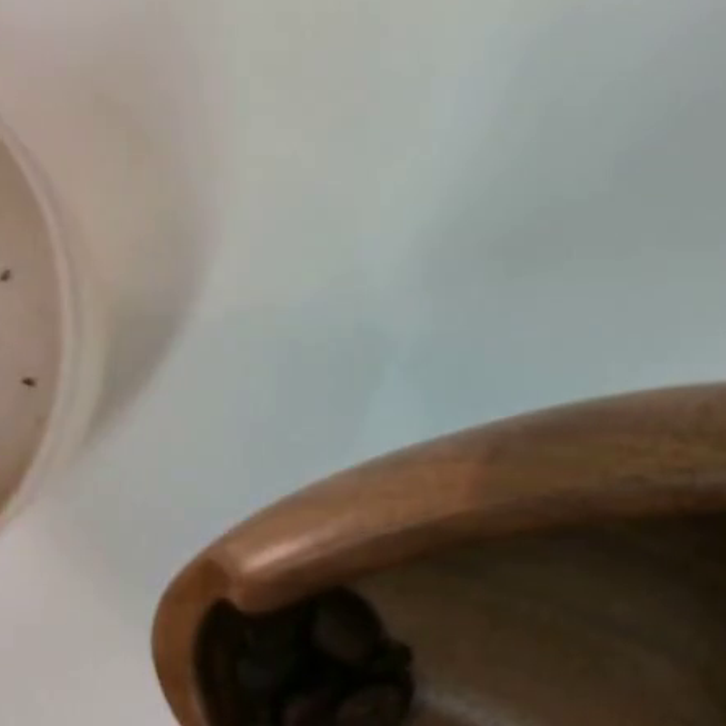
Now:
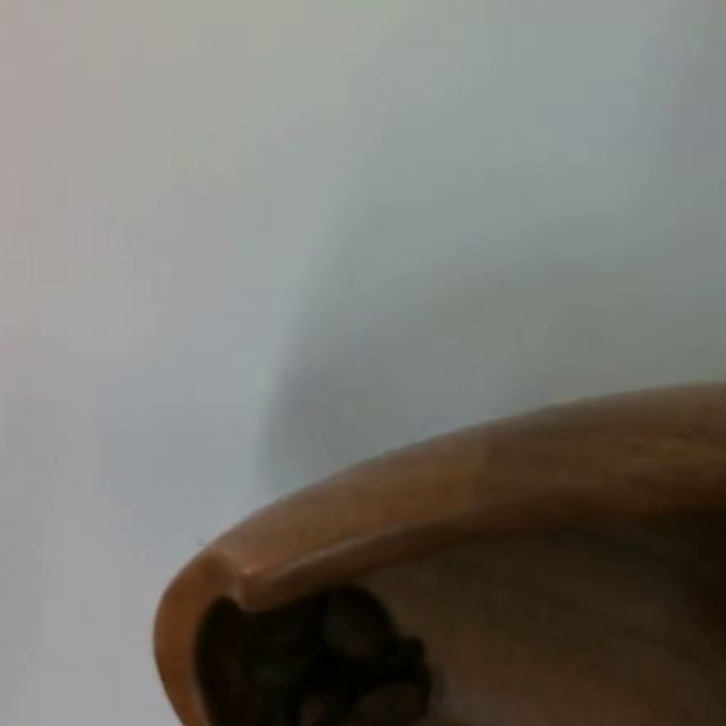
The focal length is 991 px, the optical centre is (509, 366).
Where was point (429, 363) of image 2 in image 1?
[682, 352]
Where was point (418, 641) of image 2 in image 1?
moved
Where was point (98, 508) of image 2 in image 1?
[472, 395]
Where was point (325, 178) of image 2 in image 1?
[644, 236]
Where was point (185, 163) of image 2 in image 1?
[565, 211]
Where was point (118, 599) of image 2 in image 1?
hidden
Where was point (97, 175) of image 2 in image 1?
[513, 207]
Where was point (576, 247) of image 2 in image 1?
out of view
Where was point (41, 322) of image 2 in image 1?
[463, 282]
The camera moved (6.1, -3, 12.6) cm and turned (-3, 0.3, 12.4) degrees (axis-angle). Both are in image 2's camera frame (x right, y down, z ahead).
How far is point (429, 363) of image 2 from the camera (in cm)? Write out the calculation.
Match in image 1: (682, 352)
Lens distortion: small
Without the rotation = (682, 352) rotated by (3, -0.3, -12.4) degrees = (665, 264)
Shift in x = 665 − 429 = 236 px
Pixels from centre = 665 − 509 = 156 px
Depth = (focal length × move right − pixels from centre × move ahead) ÷ shift = (991 × 6.1 − 156 × 12.6) ÷ 236 = (6045.1 − 1965.6) ÷ 236 = 4079.5 ÷ 236 = 17.3 cm
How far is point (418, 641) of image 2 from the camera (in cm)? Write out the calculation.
Match in image 1: it moved, so can't triangulate
Depth by eye ≈ 12.2 cm
